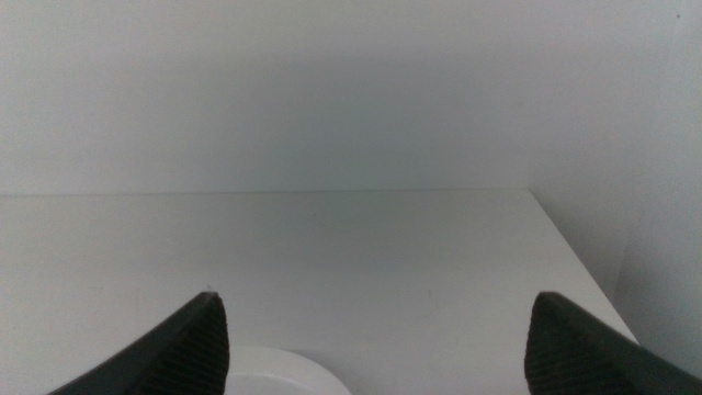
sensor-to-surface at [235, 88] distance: 61.3 cm
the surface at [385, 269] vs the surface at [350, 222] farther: the surface at [350, 222]
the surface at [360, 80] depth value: 60.5 cm
